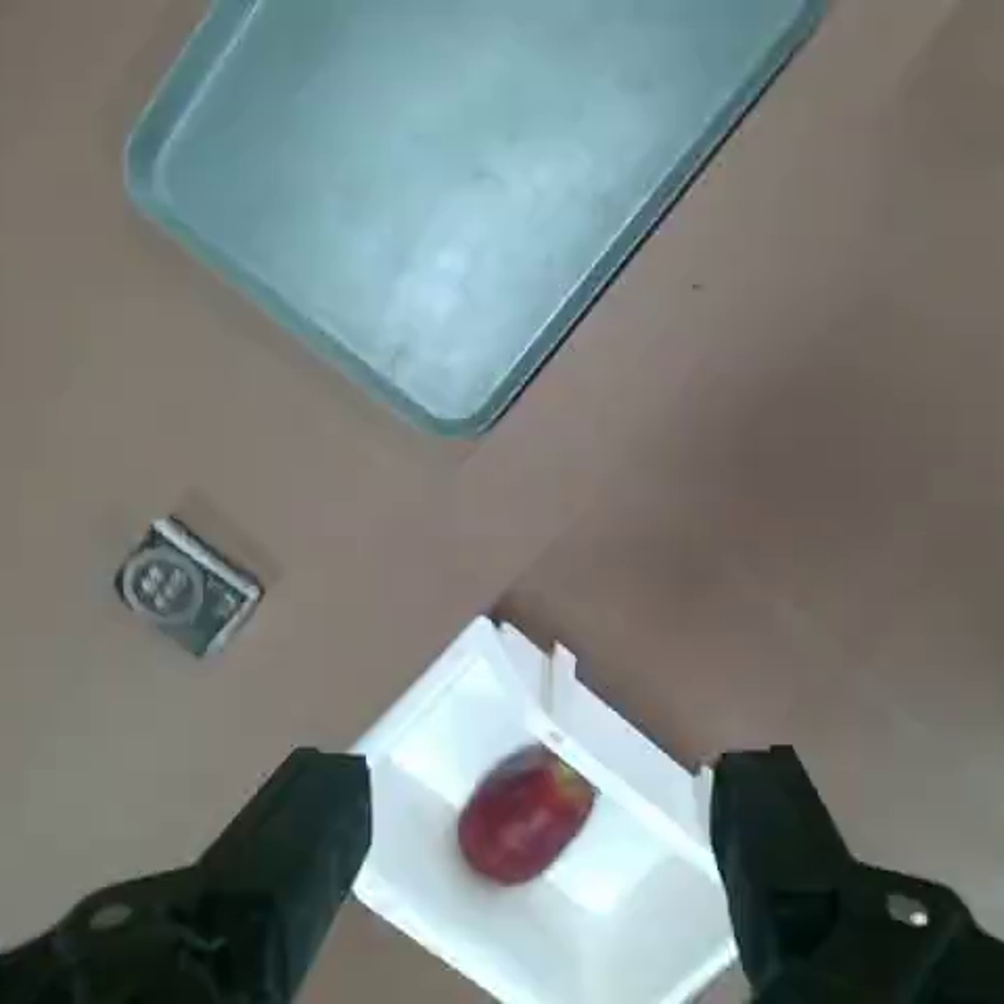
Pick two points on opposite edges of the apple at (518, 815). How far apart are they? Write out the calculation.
Actual size ≈ 6.5 cm
Opposite edges: (482, 782), (559, 852)
Size in the image = √((559 − 482)² + (852 − 782)²) = 104 px
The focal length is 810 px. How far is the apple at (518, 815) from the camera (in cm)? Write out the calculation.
Depth = focal length × actual size / size in the image = 810 × 6.5 / 104 = 50.6 cm
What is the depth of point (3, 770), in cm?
54.3
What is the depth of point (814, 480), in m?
0.50
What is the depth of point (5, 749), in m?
0.54
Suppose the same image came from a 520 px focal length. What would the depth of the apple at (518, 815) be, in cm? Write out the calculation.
Depth = focal length × actual size / size in the image = 520 × 6.5 / 104 = 32.5 cm
